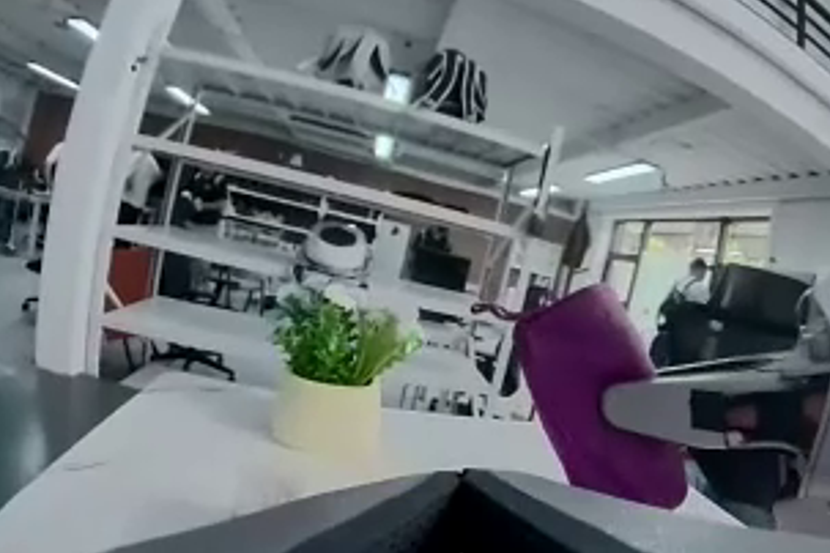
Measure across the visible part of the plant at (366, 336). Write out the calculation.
Real size: about 15.5 cm
Opposite edges: (275, 336), (417, 336)
Size in pixels = 417 - 275 = 142 px
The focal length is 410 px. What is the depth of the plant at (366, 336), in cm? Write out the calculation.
Distance = focal length * real size / size in pixels = 410 * 15.5 / 142 = 44.8 cm
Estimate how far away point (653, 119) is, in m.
3.24
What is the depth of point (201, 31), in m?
3.23
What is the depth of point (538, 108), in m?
3.86
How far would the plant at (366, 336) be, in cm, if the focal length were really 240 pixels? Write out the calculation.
Distance = focal length * real size / size in pixels = 240 * 15.5 / 142 = 26.2 cm
